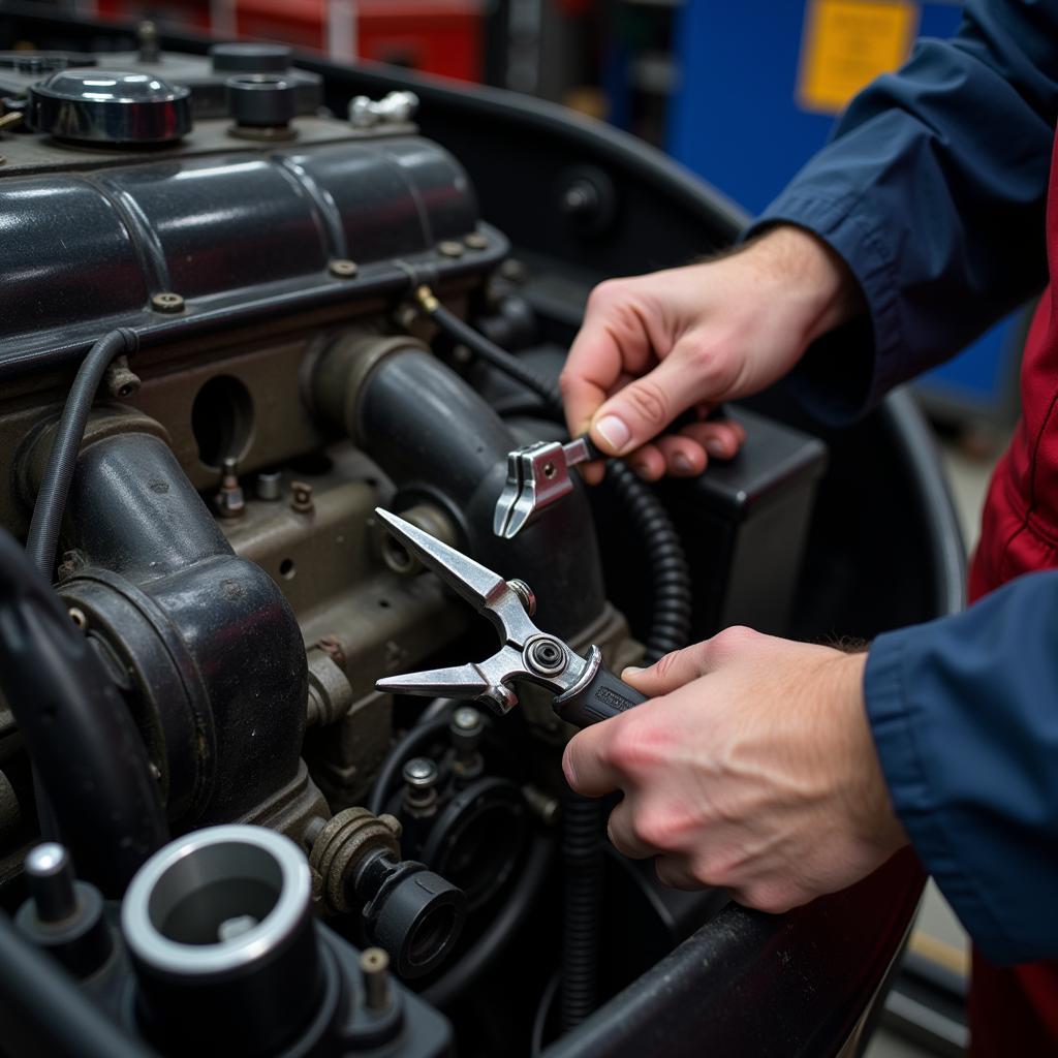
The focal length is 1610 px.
### what depth is the jacket cuff @ (921, 789) at
A: 99.1 centimetres
B: 43.6 centimetres
C: 149.5 centimetres
D: 65.7 centimetres
D

### How wide do my fingers need to spread to hold the round metal cap @ (217, 900)?
A: 13.7 centimetres
B: 7.3 centimetres
B

### How much jaw opening does the metal engine pipe @ (184, 631) require?
A: 2.9 centimetres
B: 1.7 centimetres
C: 8.2 centimetres
D: 4.8 centimetres
C

